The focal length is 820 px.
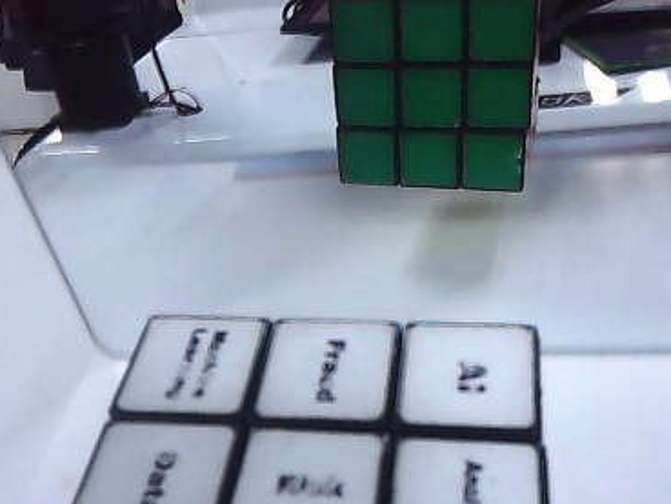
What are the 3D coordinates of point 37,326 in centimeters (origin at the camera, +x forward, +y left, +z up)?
(25.0, 8.8, -2.2)

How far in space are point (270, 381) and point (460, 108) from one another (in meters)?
0.134

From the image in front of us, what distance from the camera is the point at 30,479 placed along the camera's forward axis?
208 millimetres

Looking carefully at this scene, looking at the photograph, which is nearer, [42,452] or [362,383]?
[362,383]

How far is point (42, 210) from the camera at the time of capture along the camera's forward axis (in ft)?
0.962

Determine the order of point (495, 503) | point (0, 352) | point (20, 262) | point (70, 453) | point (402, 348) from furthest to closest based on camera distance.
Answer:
point (20, 262) → point (0, 352) → point (70, 453) → point (402, 348) → point (495, 503)

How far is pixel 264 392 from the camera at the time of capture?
0.107 metres

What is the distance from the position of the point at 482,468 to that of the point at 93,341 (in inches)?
6.69

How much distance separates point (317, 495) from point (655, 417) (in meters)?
0.118

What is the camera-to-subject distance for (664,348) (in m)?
0.196

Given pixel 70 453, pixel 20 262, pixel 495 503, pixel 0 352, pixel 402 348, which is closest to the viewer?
pixel 495 503

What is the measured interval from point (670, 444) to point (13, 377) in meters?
0.174

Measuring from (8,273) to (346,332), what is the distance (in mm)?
189

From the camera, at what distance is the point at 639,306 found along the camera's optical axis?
20.5cm

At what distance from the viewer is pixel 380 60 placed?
8.68 inches

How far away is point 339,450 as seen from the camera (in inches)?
3.87

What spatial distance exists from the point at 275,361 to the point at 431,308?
0.383 ft

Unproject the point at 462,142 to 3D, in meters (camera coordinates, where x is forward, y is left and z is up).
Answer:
(0.228, -0.035, 0.030)

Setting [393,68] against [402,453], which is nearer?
[402,453]

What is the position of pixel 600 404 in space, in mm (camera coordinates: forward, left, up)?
(190, -62, -36)

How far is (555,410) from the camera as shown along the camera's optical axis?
191 mm

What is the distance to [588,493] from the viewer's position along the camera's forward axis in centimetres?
17.4

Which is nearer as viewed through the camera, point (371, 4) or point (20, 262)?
point (371, 4)
